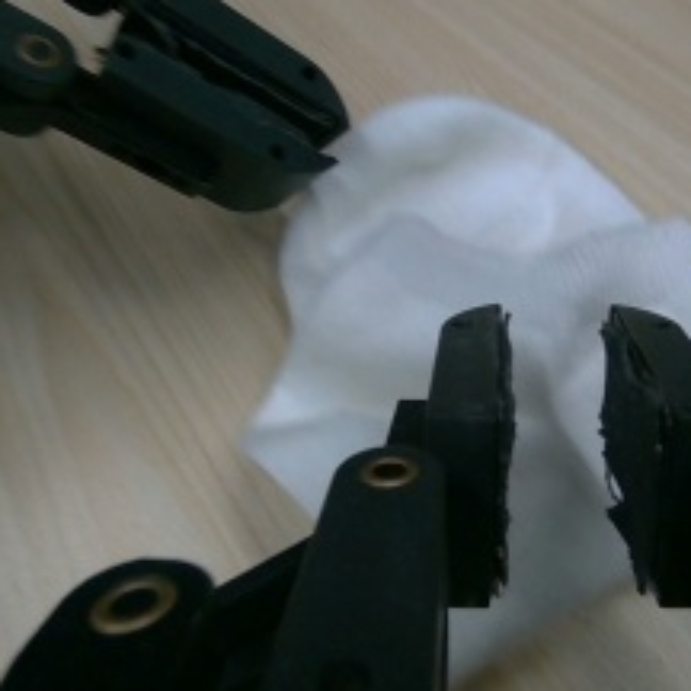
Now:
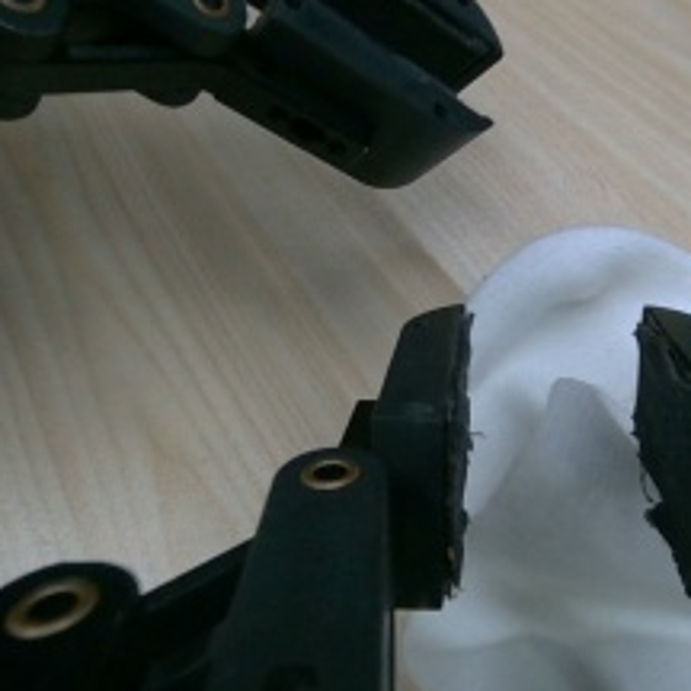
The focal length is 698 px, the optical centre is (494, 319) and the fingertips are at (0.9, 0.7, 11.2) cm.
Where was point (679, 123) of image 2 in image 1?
[545, 26]
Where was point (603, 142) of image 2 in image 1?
[470, 43]
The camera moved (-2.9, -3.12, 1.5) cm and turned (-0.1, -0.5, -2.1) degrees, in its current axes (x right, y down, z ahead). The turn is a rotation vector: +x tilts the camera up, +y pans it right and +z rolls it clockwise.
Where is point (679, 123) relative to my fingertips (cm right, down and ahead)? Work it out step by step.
Same point in image 1: (545, 26)
Lens distortion: small
With the camera's turn undone = (545, 26) rotated by (0.1, 0.5, 2.1) degrees = (562, 27)
Shift in x = 562 - 679 = -117 px
Pixels from centre = 562 - 494 = 68 px
Depth = (focal length * move right - pixels from centre * move ahead) / shift = (698 * (-2.9) - 68 * 1.5) / (-117) = (-2024.2 - 102) / (-117) = -2126.2 / (-117) = 18.2 cm
Right of the camera = (x - centre x) * depth / focal length = (679 - 494) * 18.2 / 698 = 4.8 cm
Down from the camera = (y - centre y) * depth / focal length = (123 - 319) * 18.2 / 698 = -5.1 cm
Offset = (right, down, depth) - fingertips = (4.8, -5.1, 18.2) - (0.9, 0.7, 11.2) = (3.9, -5.8, 7.0) cm
Between the fingers? no
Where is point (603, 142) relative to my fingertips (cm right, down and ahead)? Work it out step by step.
Same point in image 1: (470, 43)
Lens distortion: small
With the camera's turn undone = (470, 43) rotated by (0.1, 0.5, 2.1) degrees = (486, 41)
Shift in x = 486 - 603 = -117 px
Pixels from centre = 486 - 494 = -8 px
Depth = (focal length * move right - pixels from centre * move ahead) / shift = (698 * (-2.9) - (-8) * 1.5) / (-117) = (-2024.2 - (-12)) / (-117) = -2012.2 / (-117) = 17.2 cm
Right of the camera = (x - centre x) * depth / focal length = (603 - 494) * 17.2 / 698 = 2.7 cm
Down from the camera = (y - centre y) * depth / focal length = (142 - 319) * 17.2 / 698 = -4.4 cm
Offset = (right, down, depth) - fingertips = (2.7, -4.4, 17.2) - (0.9, 0.7, 11.2) = (1.8, -5.1, 6.0) cm
Between the fingers? no
